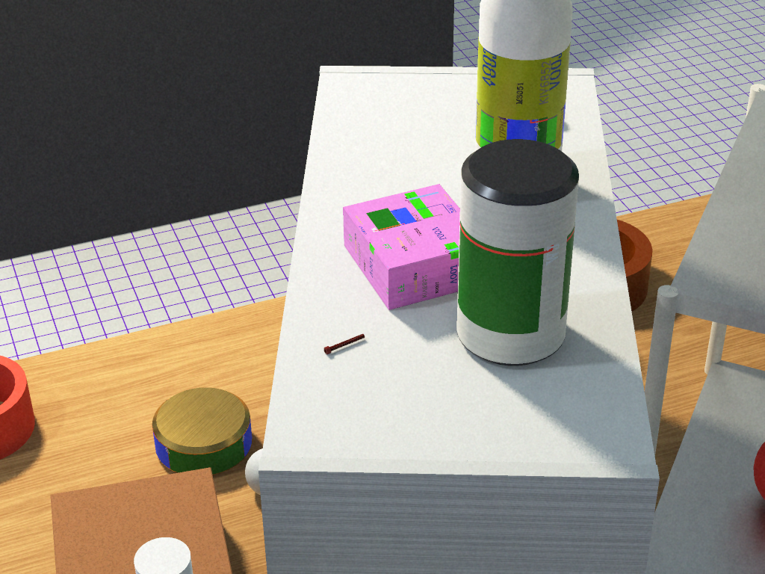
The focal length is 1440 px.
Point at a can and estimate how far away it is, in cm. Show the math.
Position in the image: (515, 250)
Edges: (513, 365), (521, 139)
Size in the image = √((521 − 513)² + (365 − 139)²) = 226 px
Physical size ≈ 13.3 cm
Depth = focal length × physical size / size in the image = 1440 × 13.3 / 226 = 84.7 cm
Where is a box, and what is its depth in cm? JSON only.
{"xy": [406, 244], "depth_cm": 90.2}
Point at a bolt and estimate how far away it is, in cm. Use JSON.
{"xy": [342, 344], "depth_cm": 87.0}
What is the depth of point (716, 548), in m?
1.15
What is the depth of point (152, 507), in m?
1.13
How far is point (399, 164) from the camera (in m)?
1.04
